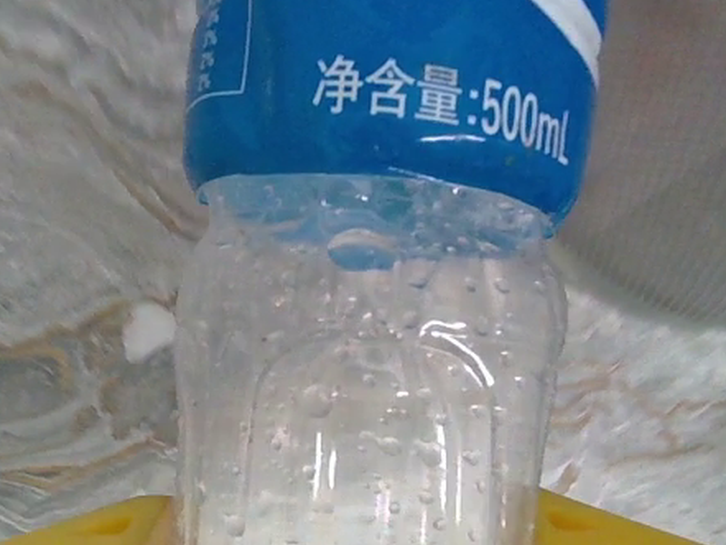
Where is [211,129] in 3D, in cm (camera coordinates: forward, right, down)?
(7.9, -1.9, -1.8)

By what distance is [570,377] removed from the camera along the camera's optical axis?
0.790ft

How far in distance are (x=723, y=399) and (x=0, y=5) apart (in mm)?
303

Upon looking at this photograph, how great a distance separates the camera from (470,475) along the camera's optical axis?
0.236ft

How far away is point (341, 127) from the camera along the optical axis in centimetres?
7.2

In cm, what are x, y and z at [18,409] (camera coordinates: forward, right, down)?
(18.4, -10.2, 4.0)

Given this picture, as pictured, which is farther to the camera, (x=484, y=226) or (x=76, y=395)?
(x=76, y=395)

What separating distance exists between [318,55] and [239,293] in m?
0.029

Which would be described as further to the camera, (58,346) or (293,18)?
(58,346)

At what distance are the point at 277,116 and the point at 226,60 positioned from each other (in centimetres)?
1.1

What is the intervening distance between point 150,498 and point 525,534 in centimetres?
4.9

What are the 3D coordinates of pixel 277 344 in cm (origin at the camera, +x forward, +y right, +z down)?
(7.4, -1.0, 0.8)

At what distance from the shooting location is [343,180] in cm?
7.3

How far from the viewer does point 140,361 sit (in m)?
0.198

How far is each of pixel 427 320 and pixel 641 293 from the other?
0.211 metres

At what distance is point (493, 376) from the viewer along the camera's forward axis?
0.075 m

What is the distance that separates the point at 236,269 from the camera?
77 millimetres

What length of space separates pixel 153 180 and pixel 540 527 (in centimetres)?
17.5

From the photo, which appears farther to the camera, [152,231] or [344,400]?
[152,231]

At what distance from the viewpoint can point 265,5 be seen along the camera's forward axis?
76 millimetres

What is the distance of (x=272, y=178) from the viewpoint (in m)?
0.075
